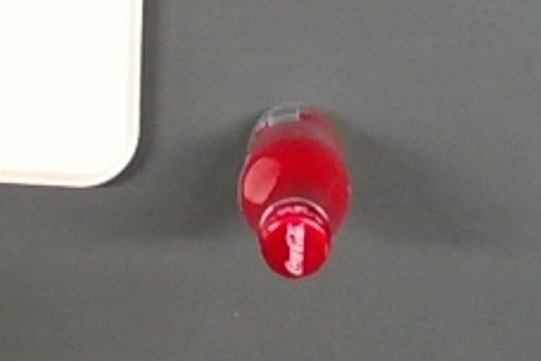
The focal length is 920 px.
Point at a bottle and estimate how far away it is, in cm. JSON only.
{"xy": [293, 184], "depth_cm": 38.4}
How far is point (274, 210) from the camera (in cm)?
36.5
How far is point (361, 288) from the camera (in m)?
0.548
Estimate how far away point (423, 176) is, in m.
0.536
